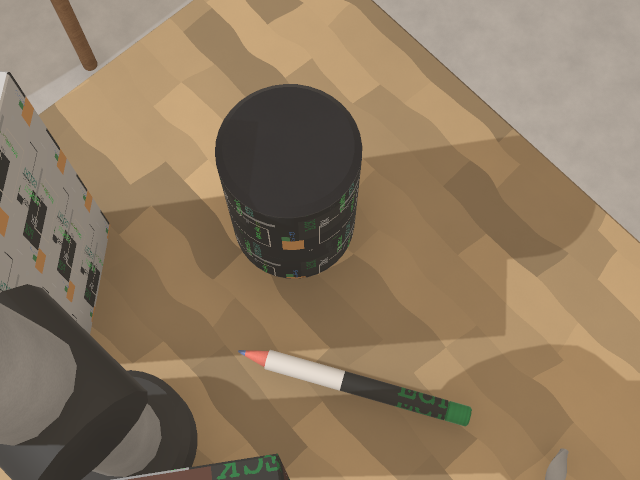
Q1. Estimate how far from the lens the can at pixel (290,178) is.
(1) 41.6 cm (2) 88.7 cm
A1. 1

Q2. Estimate how far from the lens the marker at pixel (361,386) is.
(1) 48.0 cm (2) 102.1 cm (3) 217.0 cm
A2. 1

Q3. Estimate how far from the lens the spot at (638,153) is.
(1) 158.0 cm (2) 106.3 cm
A3. 1

